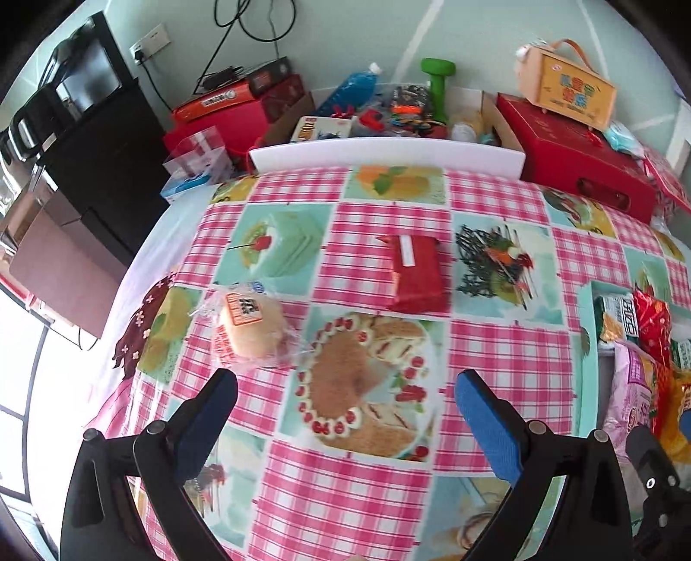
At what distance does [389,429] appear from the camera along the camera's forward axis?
0.175m

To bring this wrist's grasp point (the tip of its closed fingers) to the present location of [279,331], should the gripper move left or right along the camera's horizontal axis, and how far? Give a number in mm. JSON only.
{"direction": "left", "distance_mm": 48}

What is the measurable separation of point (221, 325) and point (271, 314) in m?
0.039

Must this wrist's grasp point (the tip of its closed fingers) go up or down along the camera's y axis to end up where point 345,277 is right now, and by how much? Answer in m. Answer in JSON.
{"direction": "up", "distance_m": 0.053}

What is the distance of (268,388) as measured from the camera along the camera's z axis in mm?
206

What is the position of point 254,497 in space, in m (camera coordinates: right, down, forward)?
(-0.073, 0.161, 0.160)

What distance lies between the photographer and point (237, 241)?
0.289 metres

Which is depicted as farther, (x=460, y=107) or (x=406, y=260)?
(x=460, y=107)

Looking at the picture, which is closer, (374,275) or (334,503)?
(334,503)

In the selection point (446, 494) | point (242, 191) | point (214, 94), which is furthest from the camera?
point (214, 94)

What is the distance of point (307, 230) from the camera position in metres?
0.278

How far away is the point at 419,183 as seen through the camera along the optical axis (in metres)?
0.279

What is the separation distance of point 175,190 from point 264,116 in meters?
0.229

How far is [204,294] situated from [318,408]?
17.9 centimetres

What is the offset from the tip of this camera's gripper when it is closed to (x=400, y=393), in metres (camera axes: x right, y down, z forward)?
(0.042, 0.038, 0.057)

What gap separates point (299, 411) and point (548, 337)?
0.732ft

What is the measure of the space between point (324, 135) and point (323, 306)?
34.0 centimetres

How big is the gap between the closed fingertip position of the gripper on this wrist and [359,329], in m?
0.090

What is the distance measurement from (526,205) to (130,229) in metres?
0.742

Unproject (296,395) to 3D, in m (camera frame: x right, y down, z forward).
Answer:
(-0.038, 0.078, 0.199)

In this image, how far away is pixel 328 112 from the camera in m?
0.464

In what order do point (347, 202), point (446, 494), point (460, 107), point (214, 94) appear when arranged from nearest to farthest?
point (446, 494) → point (347, 202) → point (214, 94) → point (460, 107)

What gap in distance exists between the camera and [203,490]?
0.164 metres

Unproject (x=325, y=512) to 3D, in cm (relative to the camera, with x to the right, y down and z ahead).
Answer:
(-1.4, 15.9, 14.9)

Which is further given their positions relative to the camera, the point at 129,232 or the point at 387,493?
the point at 129,232

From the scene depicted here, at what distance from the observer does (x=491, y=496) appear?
13.2cm

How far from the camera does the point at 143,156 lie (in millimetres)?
425
